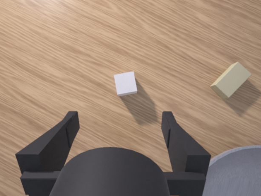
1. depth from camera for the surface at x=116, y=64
11.0 inches
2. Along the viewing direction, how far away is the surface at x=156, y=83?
10.8 inches
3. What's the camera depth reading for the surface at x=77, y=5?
11.3 inches
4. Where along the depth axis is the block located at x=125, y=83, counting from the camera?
9.7 inches
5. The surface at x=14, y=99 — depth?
10.9 inches
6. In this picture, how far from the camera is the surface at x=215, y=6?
11.1 inches
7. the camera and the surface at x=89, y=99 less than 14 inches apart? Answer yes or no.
Yes
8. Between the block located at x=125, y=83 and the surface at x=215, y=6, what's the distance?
7.9 inches
